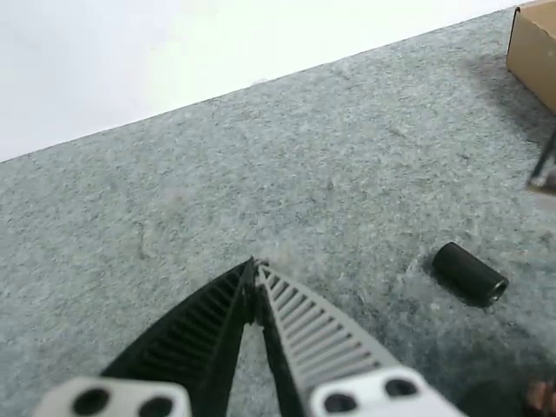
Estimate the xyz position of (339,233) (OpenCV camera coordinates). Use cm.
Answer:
(4.0, 1.6, 25.5)

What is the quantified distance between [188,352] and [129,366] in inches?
0.51

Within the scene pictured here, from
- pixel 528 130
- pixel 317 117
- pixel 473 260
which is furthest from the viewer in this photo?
pixel 317 117

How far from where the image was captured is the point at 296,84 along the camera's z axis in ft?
1.367

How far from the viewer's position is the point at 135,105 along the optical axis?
1.430 ft

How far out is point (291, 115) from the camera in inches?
14.83

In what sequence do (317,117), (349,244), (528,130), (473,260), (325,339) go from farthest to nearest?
(317,117)
(528,130)
(349,244)
(473,260)
(325,339)

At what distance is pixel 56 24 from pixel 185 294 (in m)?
0.298

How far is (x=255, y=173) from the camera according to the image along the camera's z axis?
0.324m

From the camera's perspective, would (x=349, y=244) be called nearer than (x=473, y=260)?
No

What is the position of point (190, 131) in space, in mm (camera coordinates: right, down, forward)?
(-89, -78, 400)

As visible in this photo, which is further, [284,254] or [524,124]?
[524,124]

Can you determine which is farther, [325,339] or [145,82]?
[145,82]

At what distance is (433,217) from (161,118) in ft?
1.030

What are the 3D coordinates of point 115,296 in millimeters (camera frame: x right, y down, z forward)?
(-108, 59, 262)

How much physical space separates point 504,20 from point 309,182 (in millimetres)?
299

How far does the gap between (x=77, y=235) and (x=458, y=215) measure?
11.24 inches

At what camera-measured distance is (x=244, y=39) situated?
41.1 centimetres

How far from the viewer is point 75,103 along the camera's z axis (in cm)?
42.3

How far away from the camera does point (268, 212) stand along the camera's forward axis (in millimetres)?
286

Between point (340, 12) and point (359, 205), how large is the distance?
24.8 centimetres

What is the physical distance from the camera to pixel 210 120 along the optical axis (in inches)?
15.99

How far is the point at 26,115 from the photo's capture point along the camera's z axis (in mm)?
424
